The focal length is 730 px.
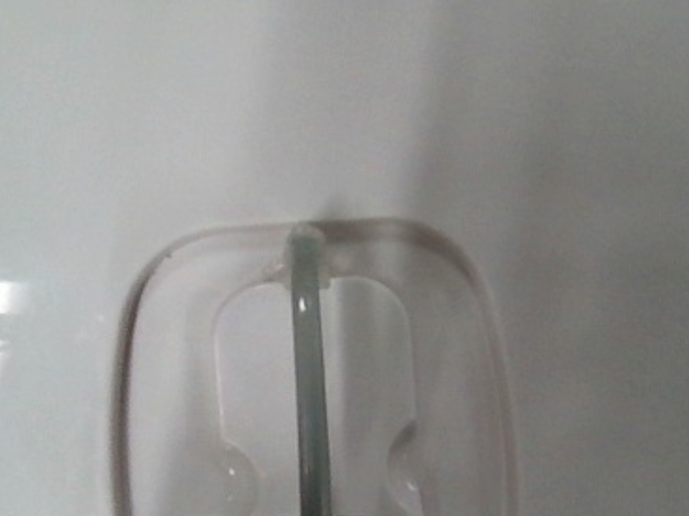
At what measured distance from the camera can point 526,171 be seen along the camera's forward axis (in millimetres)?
202

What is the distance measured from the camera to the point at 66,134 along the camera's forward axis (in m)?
0.193

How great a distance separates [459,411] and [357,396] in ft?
0.094

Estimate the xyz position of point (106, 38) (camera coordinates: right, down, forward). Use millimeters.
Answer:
(-63, -58, 196)

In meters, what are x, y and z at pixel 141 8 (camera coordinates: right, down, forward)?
(-0.054, -0.067, 0.198)

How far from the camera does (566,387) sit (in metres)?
0.199

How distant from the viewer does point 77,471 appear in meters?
0.189

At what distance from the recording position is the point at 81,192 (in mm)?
194

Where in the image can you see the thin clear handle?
[308,374]

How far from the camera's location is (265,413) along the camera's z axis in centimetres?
19.7

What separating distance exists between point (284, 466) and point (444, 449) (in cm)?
4.4

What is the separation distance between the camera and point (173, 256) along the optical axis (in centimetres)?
19.7

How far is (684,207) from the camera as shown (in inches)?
8.03

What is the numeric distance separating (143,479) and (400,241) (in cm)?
9.5

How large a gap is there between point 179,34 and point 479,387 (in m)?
0.126
